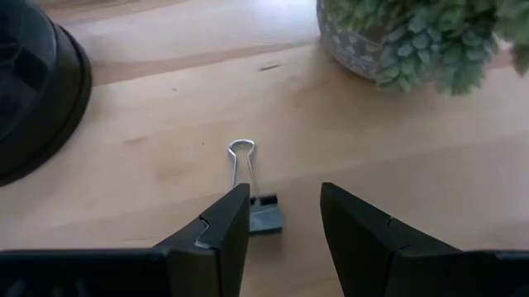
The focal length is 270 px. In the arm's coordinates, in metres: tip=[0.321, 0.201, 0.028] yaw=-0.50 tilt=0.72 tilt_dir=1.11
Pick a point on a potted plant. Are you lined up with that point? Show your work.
Potted plant: at (413, 41)
Spot straight below the gripper: (287, 210)
Gap right in the picture ~ 0.046 m
Gap up in the picture ~ 0.052 m
Picture right, in the arm's axes = (cos(yaw), sin(yaw)) = (cos(-0.50), sin(-0.50)) = (0.878, -0.479)
Picture up, in the arm's axes = (-sin(yaw), cos(yaw)) = (0.479, 0.878)
Move = gap right * picture right + gap up * picture up = 0.046 * (0.878, -0.479) + 0.052 * (0.479, 0.878) = (0.065, 0.024) m
New position = tip + move = (0.321, 0.201) + (0.065, 0.024) = (0.386, 0.225) m
Length of the move = sqrt(0.065**2 + 0.024**2) = 0.069 m
Lined up (within 0.02 m)? 0.069 >= 0.02, so no
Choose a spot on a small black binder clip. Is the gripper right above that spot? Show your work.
Small black binder clip: at (263, 216)
Spot straight below the gripper: (287, 210)
Gap right in the picture ~ -0.013 m
Gap up in the picture ~ -0.004 m
Picture right, in the arm's axes = (cos(yaw), sin(yaw)) = (cos(-0.50), sin(-0.50)) = (0.878, -0.479)
Picture up, in the arm's axes = (-sin(yaw), cos(yaw)) = (0.479, 0.878)
Move = gap right * picture right + gap up * picture up = -0.013 * (0.878, -0.479) + (-0.004) * (0.479, 0.878) = (-0.013, 0.003) m
New position = tip + move = (0.321, 0.201) + (-0.013, 0.003) = (0.308, 0.204) m
Length of the move = sqrt((-0.013)**2 + 0.003**2) = 0.013 m
Lined up (within 0.02 m)? 0.013 < 0.02, so yes
